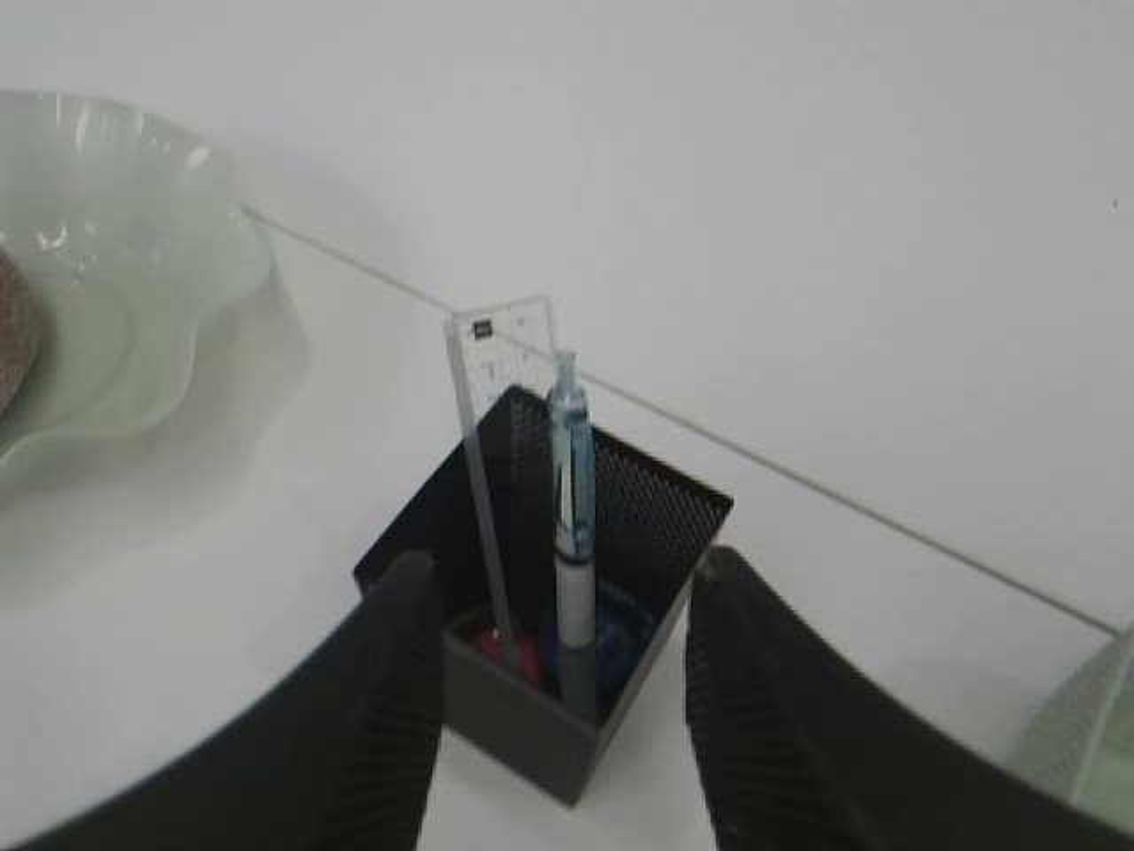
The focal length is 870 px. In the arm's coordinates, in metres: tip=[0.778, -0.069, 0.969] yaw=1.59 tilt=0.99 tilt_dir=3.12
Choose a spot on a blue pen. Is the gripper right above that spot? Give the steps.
Blue pen: at (571, 515)
Where the gripper would land: (524, 749)
Error right in the picture ≈ 0.011 m
Error up in the picture ≈ 0.057 m
Picture right, in the arm's axes = (cos(yaw), sin(yaw)) = (cos(1.59), sin(1.59)) = (-0.019, 1.000)
Picture up, in the arm's axes = (-sin(yaw), cos(yaw)) = (-1.000, -0.019)
Move = error right × picture right + error up × picture up = 0.011 × (-0.019, 1.000) + 0.057 × (-1.000, -0.019) = (-0.057, 0.010) m
Goal = tip + move = (0.778, -0.069) + (-0.057, 0.010) = (0.721, -0.059) m
Length of the move = √((-0.057)² + 0.010²) = 0.058 m
Lined up (within 0.02 m)? 0.058 ≥ 0.02, so no
